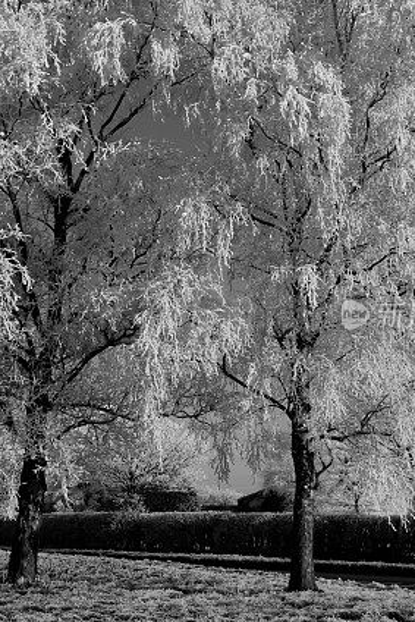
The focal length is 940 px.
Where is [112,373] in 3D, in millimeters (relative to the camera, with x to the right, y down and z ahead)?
(-1409, 920, 13901)

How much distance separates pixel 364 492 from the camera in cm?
1386

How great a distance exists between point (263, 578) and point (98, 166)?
766 centimetres

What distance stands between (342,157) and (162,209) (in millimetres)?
2632

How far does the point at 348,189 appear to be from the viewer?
538 inches

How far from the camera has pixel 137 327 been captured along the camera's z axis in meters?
13.4

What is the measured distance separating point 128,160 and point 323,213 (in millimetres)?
3010

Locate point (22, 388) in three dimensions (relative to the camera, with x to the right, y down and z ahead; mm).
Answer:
(-2711, 1129, 13770)

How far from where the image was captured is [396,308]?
43.5 ft

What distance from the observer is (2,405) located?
13.7 meters

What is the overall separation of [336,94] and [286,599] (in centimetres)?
701

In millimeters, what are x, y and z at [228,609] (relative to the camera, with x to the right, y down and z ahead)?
(274, 3996, 12641)

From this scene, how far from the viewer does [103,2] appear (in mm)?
13625

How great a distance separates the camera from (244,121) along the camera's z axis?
1276 centimetres

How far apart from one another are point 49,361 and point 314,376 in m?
4.07

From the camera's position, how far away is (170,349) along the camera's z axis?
12.1 m

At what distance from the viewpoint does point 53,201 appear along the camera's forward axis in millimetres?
14289

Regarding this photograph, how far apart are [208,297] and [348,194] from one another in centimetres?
255
